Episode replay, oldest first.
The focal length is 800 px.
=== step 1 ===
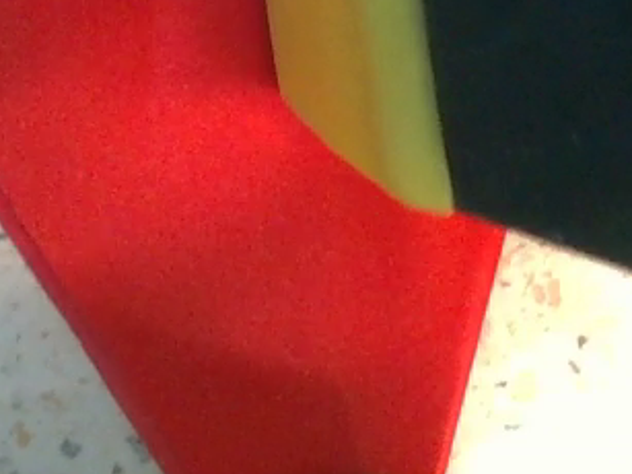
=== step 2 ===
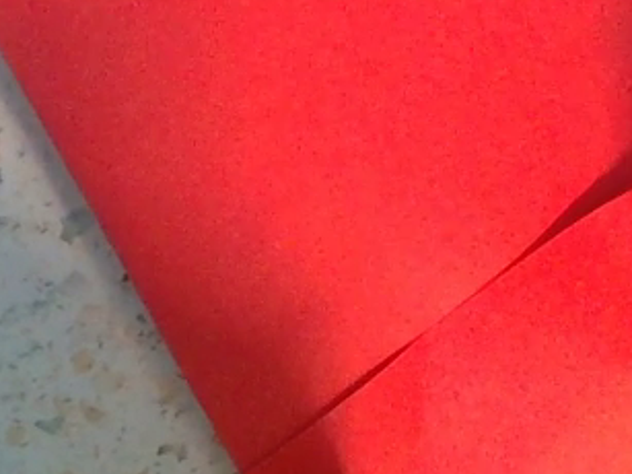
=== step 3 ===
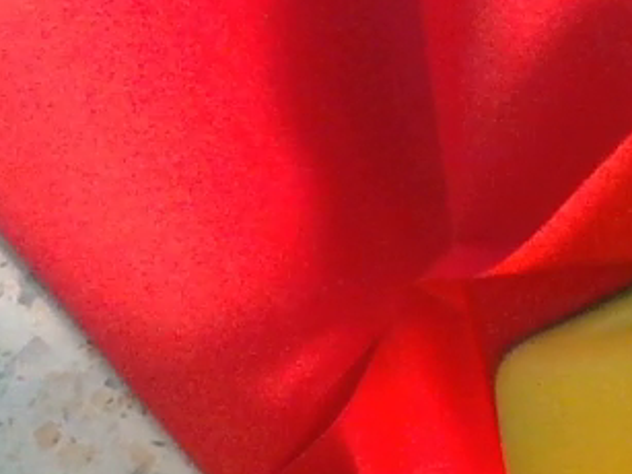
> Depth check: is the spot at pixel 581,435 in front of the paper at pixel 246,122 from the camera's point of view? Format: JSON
{"result": true}
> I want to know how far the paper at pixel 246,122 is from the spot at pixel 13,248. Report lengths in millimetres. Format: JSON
{"result_mm": 27}
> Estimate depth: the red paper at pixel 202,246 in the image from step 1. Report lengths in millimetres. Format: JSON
{"result_mm": 90}
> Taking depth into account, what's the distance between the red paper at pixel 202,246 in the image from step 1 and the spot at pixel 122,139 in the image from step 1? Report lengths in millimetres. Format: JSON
{"result_mm": 15}
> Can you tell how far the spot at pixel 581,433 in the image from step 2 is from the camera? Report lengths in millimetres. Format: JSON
{"result_mm": 108}
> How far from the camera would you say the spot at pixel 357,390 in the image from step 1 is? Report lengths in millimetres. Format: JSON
{"result_mm": 92}
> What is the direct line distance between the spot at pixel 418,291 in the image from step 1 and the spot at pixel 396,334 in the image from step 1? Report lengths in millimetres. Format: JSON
{"result_mm": 6}
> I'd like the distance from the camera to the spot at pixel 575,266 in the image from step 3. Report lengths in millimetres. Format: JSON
{"result_mm": 74}
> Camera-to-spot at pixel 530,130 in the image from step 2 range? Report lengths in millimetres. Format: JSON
{"result_mm": 104}
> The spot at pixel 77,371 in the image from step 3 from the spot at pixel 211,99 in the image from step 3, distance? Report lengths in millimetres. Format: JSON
{"result_mm": 31}
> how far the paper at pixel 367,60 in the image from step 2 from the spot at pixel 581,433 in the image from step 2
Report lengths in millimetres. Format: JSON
{"result_mm": 58}
